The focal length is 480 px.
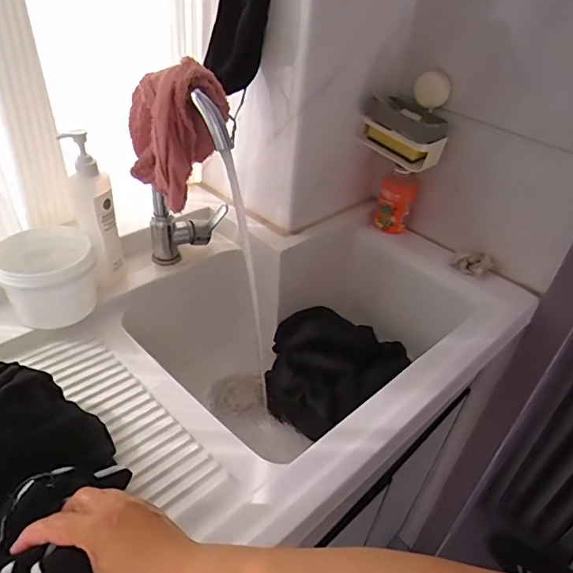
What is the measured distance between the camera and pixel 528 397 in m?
1.293

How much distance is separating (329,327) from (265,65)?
43.1cm

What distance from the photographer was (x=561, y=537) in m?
1.293

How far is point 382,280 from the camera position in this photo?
2.879 feet

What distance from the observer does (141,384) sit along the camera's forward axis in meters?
0.624

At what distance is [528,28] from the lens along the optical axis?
598 mm

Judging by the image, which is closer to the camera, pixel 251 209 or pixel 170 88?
pixel 170 88

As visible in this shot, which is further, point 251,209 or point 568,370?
point 568,370

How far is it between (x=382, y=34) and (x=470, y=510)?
4.101 ft

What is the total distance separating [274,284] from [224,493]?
40.3 centimetres

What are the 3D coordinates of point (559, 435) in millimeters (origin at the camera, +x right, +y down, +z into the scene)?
(731, 398, 1301)

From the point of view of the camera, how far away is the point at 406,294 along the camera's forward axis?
86.0cm

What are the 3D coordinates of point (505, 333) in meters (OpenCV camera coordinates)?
(0.308, 0.066, 0.683)

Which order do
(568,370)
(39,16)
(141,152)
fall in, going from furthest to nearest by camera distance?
(568,370) > (39,16) > (141,152)

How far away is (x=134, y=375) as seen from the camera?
24.98 inches

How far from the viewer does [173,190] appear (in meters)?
0.648

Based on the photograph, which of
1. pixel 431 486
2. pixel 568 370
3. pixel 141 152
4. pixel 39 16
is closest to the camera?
pixel 141 152

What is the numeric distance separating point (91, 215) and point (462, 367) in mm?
559

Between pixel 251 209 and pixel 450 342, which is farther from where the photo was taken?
pixel 251 209

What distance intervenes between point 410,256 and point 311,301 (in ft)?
0.684

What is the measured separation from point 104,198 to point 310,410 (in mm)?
416

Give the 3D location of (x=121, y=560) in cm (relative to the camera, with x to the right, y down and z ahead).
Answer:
(-11.9, 19.8, 35.1)

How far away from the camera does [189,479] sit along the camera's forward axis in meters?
0.514
